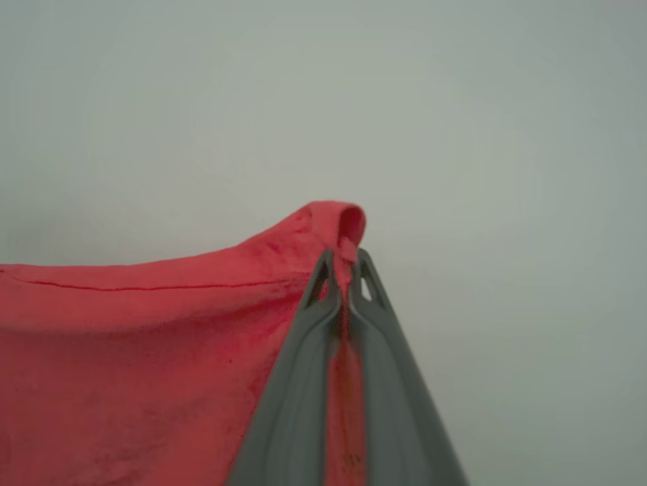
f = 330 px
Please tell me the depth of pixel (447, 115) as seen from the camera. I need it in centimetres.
25.7 cm
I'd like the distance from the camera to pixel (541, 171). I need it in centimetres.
25.0 cm
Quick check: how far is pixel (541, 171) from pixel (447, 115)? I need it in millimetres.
87 mm
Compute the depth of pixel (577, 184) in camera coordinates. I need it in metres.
0.248 m
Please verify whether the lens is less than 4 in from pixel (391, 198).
no
